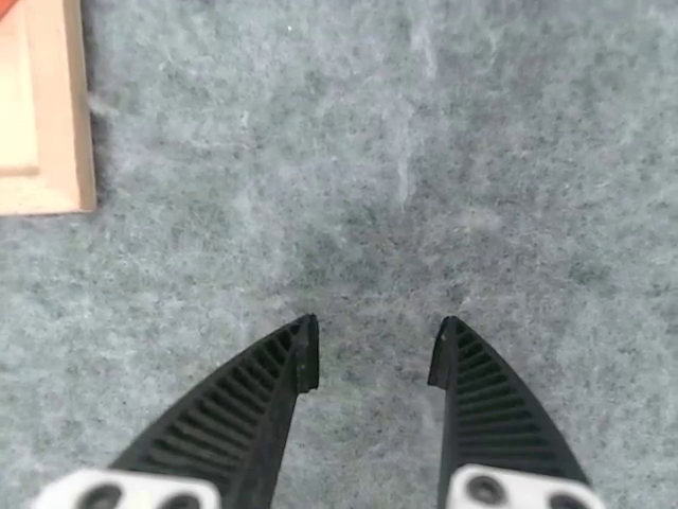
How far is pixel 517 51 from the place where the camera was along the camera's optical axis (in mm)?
135

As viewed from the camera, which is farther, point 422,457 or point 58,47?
point 422,457

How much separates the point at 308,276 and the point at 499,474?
0.07 meters

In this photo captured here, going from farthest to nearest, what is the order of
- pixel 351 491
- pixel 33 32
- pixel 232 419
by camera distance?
pixel 351 491, pixel 33 32, pixel 232 419

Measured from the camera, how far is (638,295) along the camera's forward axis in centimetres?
14.2

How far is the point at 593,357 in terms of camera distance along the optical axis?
14.2cm

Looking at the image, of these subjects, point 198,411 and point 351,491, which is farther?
point 351,491

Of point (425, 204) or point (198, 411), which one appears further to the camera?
point (425, 204)

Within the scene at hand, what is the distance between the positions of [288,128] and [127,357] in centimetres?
7.8

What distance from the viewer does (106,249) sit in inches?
5.24

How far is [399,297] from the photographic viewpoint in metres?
0.14

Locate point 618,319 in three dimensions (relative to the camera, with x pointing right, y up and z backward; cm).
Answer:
(7.9, -1.9, -14.2)

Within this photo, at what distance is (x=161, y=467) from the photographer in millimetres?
78

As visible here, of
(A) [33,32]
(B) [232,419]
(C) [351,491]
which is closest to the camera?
(B) [232,419]

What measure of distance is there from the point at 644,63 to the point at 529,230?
5.8cm

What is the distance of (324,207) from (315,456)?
2.83 inches

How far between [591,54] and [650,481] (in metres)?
0.13

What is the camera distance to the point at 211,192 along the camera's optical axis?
13.3cm

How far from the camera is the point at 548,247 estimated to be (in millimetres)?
139

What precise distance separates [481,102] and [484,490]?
0.332 ft

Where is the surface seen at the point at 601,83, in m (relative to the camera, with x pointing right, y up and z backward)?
(0.072, 0.049, -0.137)

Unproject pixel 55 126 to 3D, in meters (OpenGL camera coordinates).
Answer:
(-0.075, 0.033, -0.121)

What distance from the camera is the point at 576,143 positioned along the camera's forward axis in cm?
13.8
